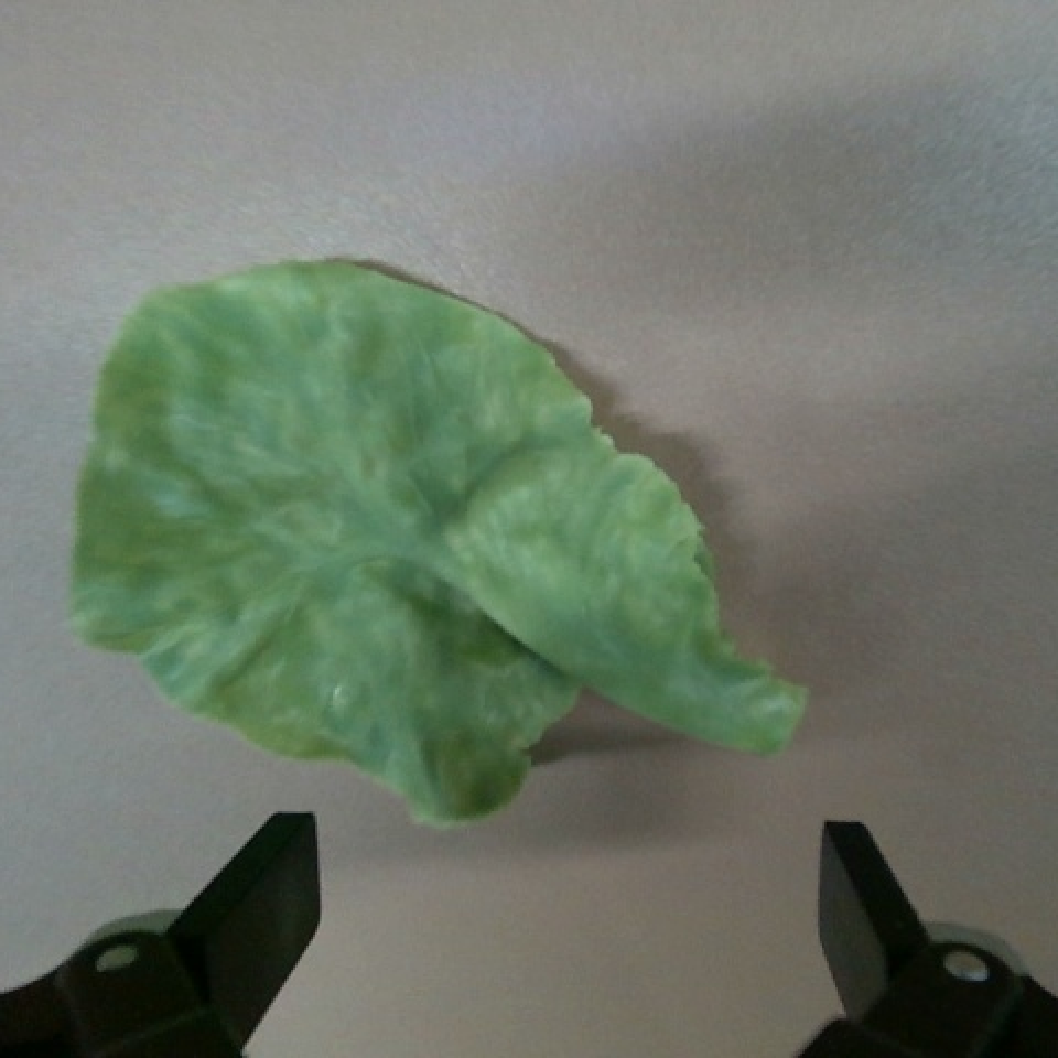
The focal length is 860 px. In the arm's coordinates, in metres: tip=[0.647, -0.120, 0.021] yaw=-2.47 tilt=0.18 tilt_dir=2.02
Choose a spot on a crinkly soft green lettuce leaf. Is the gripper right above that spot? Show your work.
Crinkly soft green lettuce leaf: pixel (400, 534)
Going straight down, the gripper lands at: (582, 784)
Offset right in the image: about -0.034 m
Offset up in the image: about 0.060 m
Image right, in the arm's axes = (cos(yaw), sin(yaw)) = (cos(-2.47), sin(-2.47)) = (-0.783, -0.622)
Image up, in the arm's axes = (-sin(yaw), cos(yaw)) = (0.622, -0.783)
Move = offset right * image right + offset up * image up = -0.034 * (-0.783, -0.622) + 0.060 * (0.622, -0.783) = (0.064, -0.026) m
Target = tip + move = (0.647, -0.120) + (0.064, -0.026) = (0.711, -0.146) m
Length of the move = sqrt(0.064^2 + (-0.026)^2) = 0.069 m
Lined up (within 0.02 m)? 0.069 >= 0.02, so no
